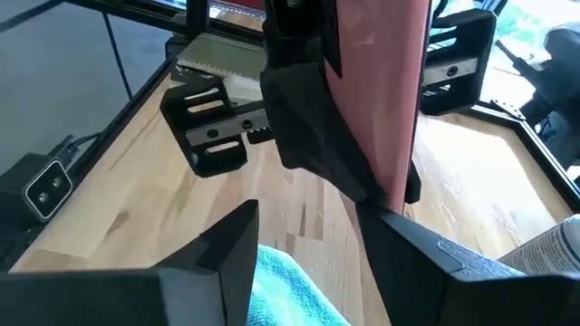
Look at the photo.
Question: Required end-effector translation to the cloth located at 290,290?
Answer: 1.1 cm left; 16.0 cm down; 12.9 cm forward

